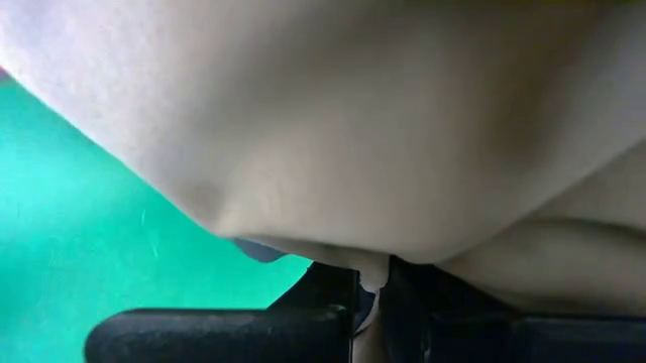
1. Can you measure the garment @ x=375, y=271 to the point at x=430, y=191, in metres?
0.026 m
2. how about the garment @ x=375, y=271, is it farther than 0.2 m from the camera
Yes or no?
no
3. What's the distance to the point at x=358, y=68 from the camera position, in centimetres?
6.9 cm
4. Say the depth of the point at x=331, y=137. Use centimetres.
7.4 cm
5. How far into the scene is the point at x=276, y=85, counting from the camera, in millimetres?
73 mm
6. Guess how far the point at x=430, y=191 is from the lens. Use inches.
2.9 in
